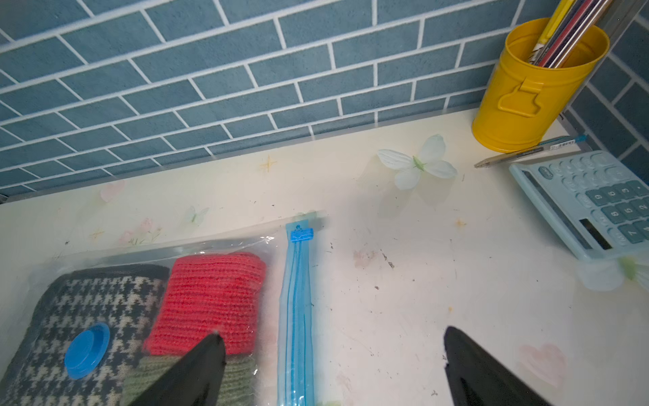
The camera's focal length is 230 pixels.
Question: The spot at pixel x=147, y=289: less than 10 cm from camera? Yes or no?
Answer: No

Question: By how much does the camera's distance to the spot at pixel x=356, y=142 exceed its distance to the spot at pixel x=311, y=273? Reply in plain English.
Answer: The depth gap between the spot at pixel x=311, y=273 and the farther spot at pixel x=356, y=142 is 9.5 cm.

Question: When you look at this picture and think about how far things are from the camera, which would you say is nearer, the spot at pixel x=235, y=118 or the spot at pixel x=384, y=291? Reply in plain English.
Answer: Of the spot at pixel x=235, y=118 and the spot at pixel x=384, y=291, the lower depth value goes to the spot at pixel x=384, y=291.

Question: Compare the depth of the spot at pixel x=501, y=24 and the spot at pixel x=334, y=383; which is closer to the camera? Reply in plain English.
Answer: Weighing the spot at pixel x=501, y=24 against the spot at pixel x=334, y=383 for camera distance, the nearer is the spot at pixel x=334, y=383.

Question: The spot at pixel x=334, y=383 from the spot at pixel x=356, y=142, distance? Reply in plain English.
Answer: Measured in 3D, the distance from the spot at pixel x=334, y=383 to the spot at pixel x=356, y=142 is 32.5 cm.

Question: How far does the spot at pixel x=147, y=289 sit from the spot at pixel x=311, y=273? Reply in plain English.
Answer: The real-world distance between the spot at pixel x=311, y=273 and the spot at pixel x=147, y=289 is approximately 21.1 cm.

